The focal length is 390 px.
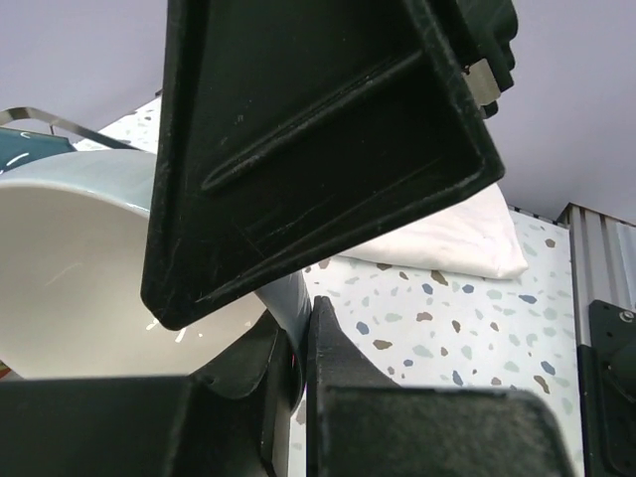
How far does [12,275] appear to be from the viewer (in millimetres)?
142

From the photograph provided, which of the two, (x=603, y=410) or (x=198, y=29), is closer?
(x=198, y=29)

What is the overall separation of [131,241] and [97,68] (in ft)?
1.870

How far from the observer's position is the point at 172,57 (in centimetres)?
6.8

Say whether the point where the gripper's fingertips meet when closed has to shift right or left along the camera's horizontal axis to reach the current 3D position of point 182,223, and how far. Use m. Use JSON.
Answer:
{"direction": "left", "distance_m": 0.024}

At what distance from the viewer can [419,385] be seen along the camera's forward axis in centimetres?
36.8

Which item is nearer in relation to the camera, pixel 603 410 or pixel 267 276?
pixel 267 276

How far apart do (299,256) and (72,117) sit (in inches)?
25.36

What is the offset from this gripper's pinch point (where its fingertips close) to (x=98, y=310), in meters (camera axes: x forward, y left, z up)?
(0.018, 0.089, -0.005)

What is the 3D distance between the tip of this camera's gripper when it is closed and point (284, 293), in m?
0.040

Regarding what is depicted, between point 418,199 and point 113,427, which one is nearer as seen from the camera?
point 113,427

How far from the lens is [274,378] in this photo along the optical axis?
0.308ft

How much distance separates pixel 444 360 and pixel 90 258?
1.113 feet

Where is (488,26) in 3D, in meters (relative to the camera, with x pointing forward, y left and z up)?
(0.082, -0.035, 0.046)

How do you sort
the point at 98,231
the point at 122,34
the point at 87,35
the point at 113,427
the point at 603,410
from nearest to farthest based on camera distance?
the point at 113,427 → the point at 98,231 → the point at 603,410 → the point at 87,35 → the point at 122,34

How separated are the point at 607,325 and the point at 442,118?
492mm

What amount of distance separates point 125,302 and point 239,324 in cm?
5.1

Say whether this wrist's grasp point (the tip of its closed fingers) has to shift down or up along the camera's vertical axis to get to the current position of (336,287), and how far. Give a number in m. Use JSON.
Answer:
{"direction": "down", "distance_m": 0.027}

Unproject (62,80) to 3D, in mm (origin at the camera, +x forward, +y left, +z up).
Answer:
(536, 367, 225)

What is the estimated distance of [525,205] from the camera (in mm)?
622

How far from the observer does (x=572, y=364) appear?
40.6cm

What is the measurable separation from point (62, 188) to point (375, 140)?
0.286 ft

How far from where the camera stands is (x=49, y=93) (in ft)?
1.726

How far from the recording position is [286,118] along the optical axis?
7.4 centimetres

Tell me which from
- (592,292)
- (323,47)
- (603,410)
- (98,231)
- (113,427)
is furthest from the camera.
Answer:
(592,292)

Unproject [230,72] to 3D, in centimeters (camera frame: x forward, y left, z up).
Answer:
(7.3, 1.8, 3.2)

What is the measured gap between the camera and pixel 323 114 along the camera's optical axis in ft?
0.227
